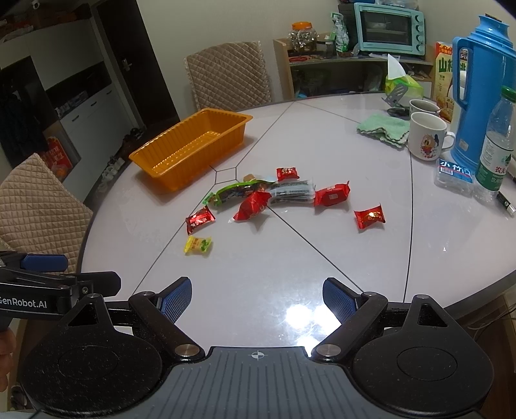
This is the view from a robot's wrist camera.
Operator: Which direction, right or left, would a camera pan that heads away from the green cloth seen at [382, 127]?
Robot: left
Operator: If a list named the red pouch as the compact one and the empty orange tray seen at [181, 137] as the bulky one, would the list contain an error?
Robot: no
